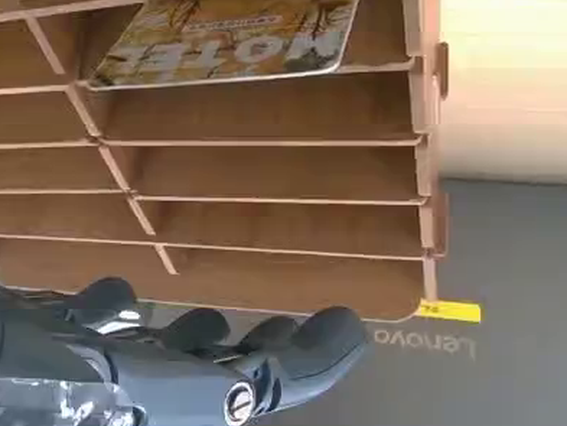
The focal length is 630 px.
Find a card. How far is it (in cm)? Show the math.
Location: (228, 35)
Endpoints: (108, 51), (353, 22)
Span in the image = √((353 - 108)² + (51 - 22)²) = 247 px
Real span ≈ 5.1 cm
Depth = focal length · real span / span in the image = 630 · 5.1 / 247 = 13.0 cm
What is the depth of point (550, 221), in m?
0.40
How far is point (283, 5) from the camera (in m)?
0.13
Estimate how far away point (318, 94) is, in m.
0.17
